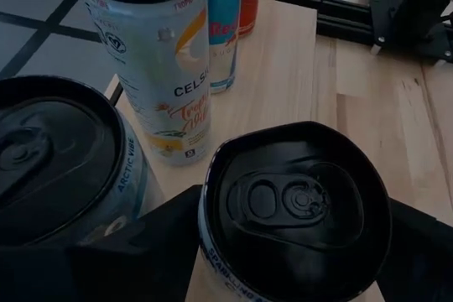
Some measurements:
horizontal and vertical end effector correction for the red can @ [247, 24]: 0.028 m to the left, 0.090 m up.
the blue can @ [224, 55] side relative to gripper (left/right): Left.
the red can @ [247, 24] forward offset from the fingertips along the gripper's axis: 0.257 m.
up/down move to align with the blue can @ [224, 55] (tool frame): 0.055 m up.
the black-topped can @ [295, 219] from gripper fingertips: 0.027 m.
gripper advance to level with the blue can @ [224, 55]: 0.166 m.
